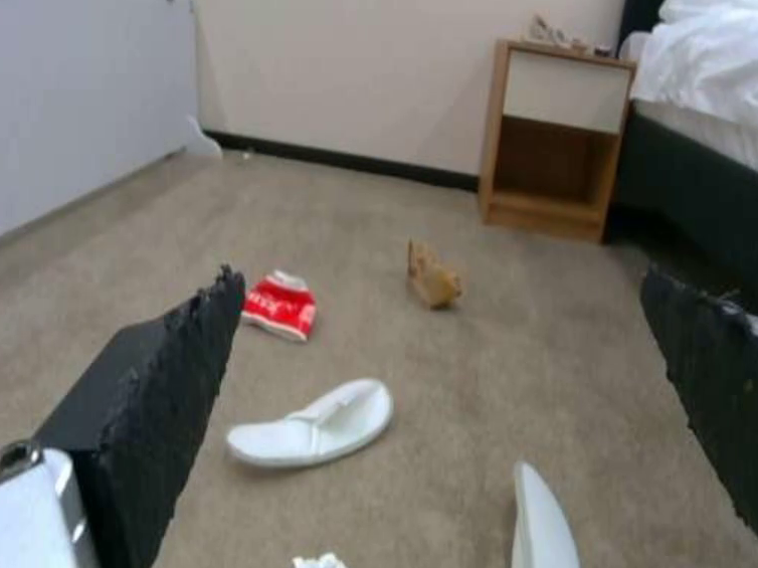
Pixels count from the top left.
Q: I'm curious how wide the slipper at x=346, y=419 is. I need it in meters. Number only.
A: 0.082
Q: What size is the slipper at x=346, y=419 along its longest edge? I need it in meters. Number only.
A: 0.239
